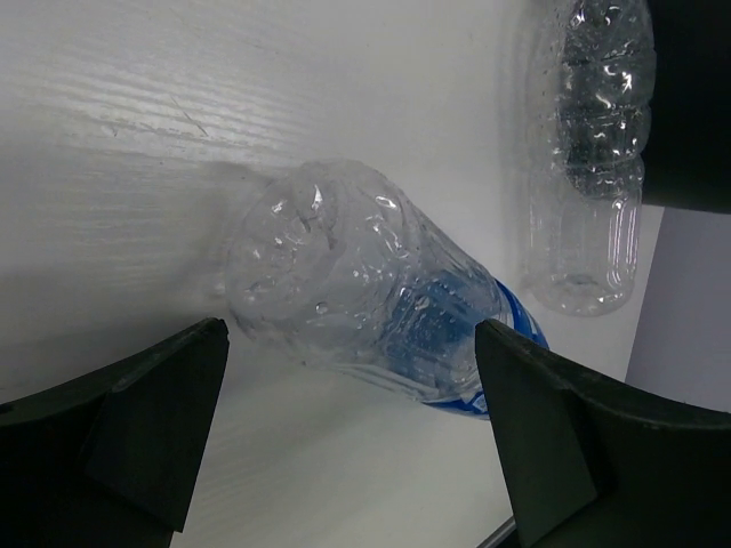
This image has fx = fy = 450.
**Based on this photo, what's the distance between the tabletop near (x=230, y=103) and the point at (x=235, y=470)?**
approx. 13.2 cm

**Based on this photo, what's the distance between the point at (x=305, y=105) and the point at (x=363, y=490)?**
approx. 18.5 cm

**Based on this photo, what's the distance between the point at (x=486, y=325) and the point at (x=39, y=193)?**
approx. 12.8 cm

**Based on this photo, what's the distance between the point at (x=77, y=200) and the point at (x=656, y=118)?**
approx. 28.9 cm

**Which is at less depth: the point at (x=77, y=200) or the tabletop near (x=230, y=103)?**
the point at (x=77, y=200)

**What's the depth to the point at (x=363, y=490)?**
approx. 22.9 cm

